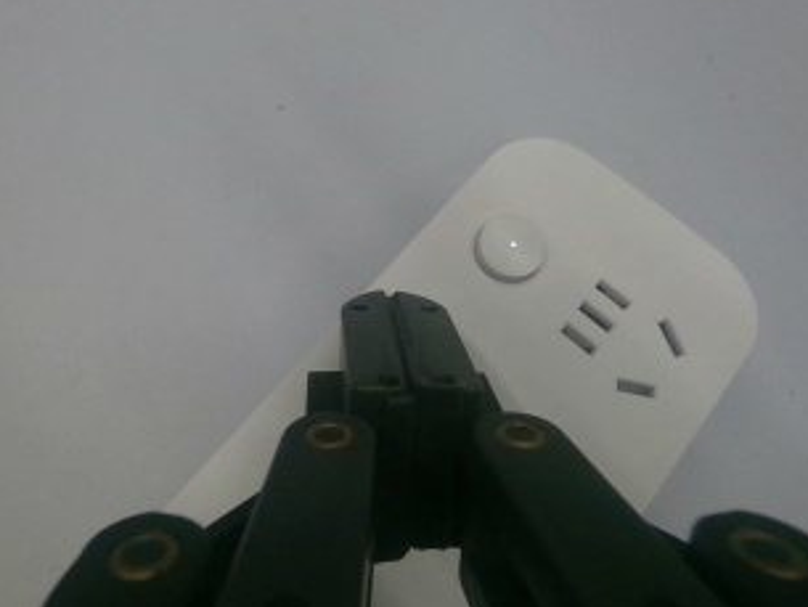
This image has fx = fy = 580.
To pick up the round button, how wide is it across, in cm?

1.4 cm.

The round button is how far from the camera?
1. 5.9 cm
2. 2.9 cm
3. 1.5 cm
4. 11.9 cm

4

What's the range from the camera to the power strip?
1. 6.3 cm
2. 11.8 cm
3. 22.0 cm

2

